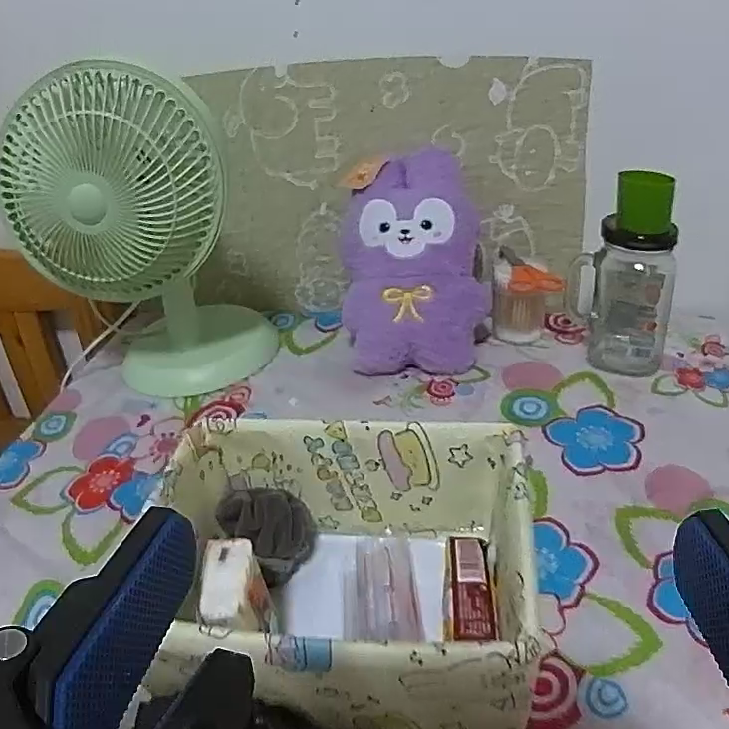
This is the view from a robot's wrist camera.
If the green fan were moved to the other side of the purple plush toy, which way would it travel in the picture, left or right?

right

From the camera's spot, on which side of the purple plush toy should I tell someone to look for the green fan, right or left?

left

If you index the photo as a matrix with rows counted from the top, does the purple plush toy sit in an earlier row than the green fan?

no

